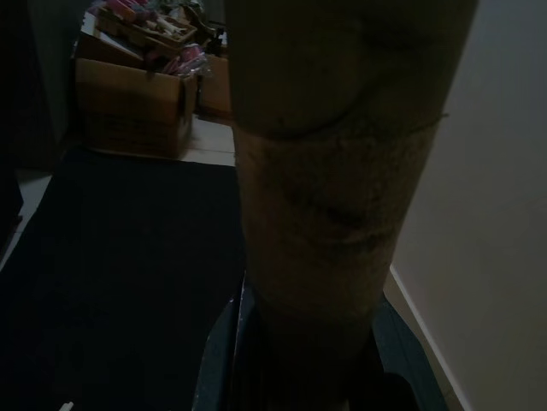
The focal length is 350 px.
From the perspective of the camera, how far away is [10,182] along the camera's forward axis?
87.3 cm

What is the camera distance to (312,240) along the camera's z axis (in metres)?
0.062

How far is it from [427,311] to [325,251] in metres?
0.913

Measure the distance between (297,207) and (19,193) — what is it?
3.607 ft

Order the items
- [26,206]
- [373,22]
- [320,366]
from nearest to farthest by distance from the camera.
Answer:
[373,22], [320,366], [26,206]

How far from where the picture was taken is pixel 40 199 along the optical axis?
3.257 ft

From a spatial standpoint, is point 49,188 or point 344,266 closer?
point 344,266

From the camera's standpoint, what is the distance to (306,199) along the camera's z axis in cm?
6.2

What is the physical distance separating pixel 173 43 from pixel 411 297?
1.093 metres

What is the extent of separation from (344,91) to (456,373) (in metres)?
0.905

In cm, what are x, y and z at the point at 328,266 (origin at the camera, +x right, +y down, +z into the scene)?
(1.0, 1.2, 6.2)

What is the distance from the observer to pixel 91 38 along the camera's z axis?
42.44 inches

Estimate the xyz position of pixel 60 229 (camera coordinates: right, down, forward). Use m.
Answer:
(-0.580, 0.074, 0.935)

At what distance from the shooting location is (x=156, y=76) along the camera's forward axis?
1131mm

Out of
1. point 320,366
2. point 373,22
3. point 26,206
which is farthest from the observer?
point 26,206

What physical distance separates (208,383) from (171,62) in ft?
4.220

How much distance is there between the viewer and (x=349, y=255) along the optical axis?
6.2cm

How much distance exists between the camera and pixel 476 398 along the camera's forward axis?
0.718 m

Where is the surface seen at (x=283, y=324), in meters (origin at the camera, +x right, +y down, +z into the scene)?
(0.002, 0.023, 0.066)

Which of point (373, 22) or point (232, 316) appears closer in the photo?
point (373, 22)

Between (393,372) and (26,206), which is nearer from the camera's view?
(393,372)

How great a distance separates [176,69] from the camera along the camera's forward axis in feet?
3.916

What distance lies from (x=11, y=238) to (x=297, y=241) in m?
1.065
